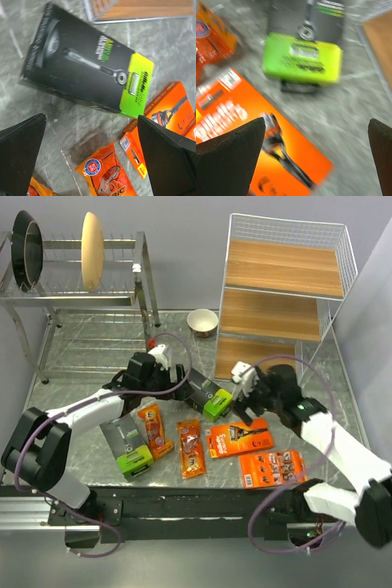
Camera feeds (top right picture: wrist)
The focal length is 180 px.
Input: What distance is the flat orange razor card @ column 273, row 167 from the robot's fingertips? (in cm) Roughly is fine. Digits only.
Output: 13
